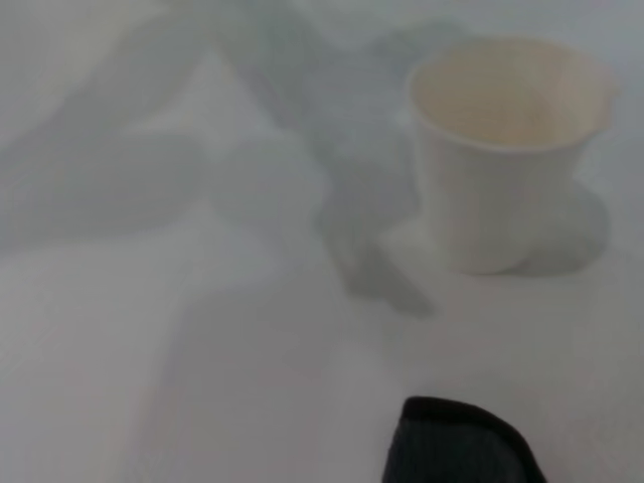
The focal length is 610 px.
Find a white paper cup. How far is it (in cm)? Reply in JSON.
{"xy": [508, 110], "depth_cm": 26.8}
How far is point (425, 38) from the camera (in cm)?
40.7
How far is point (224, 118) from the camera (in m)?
0.365
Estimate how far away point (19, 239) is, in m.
0.311
